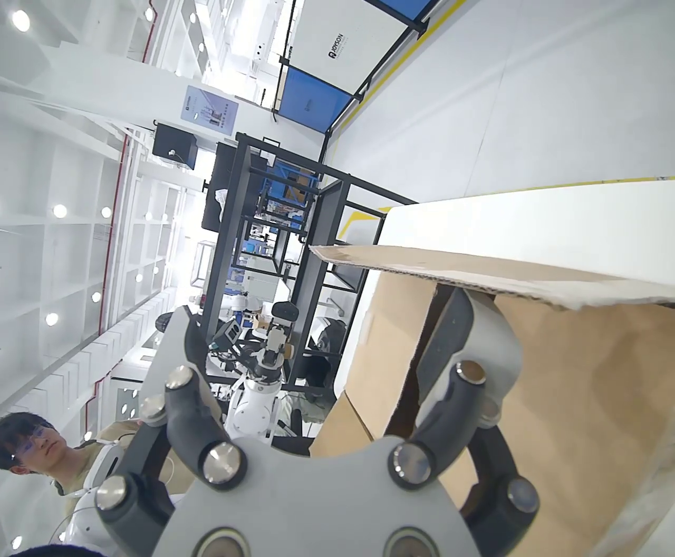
(1) How far is the spot at pixel x=324, y=212 away from the spot at pixel x=164, y=237? Report lengths in m.
Solution: 5.33
(2) How much distance separates the camera from the spot at pixel x=91, y=513? Report lengths in m.
Solution: 0.40
(3) what's the real distance the spot at pixel x=238, y=54 to the spot at pixel x=189, y=219
Report lengths in m.
Solution: 3.16
(4) Tell me how far into the scene the spot at pixel x=588, y=87 sits, measured from the camera. Report lengths in m.
Solution: 0.81
